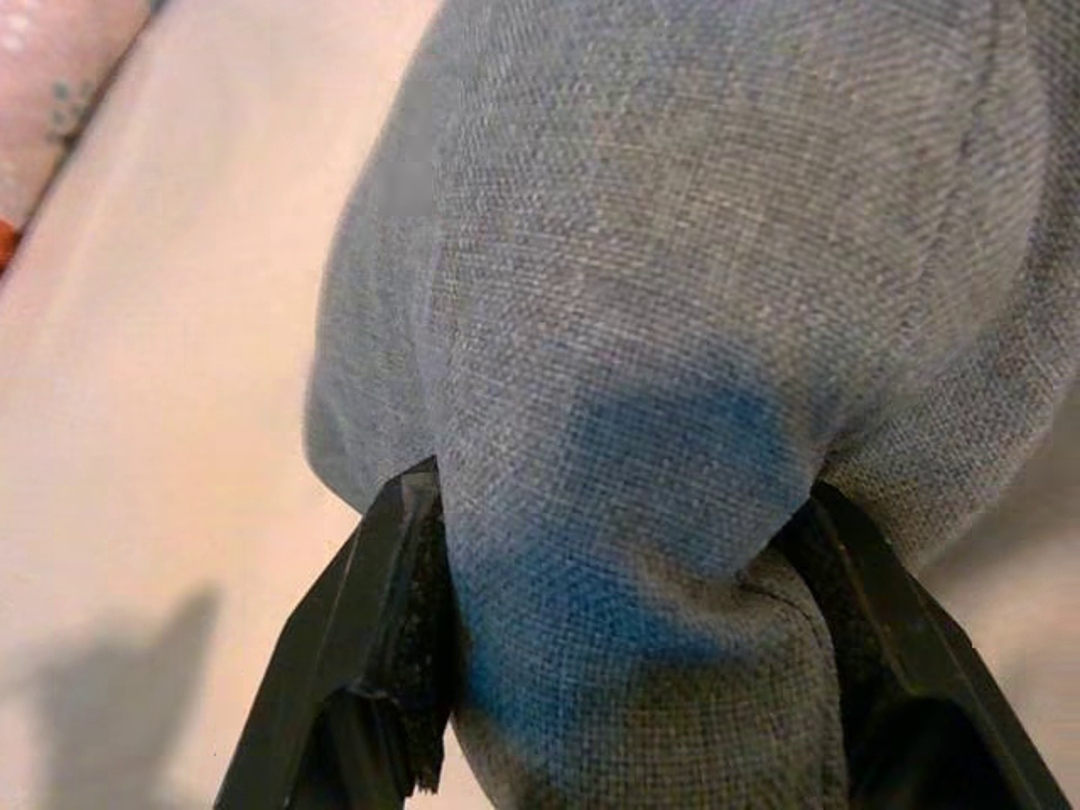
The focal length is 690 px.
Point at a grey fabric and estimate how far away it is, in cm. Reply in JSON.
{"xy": [674, 340], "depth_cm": 6.2}
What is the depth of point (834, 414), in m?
0.07
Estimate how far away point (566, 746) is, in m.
0.07
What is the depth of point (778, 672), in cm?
6.8
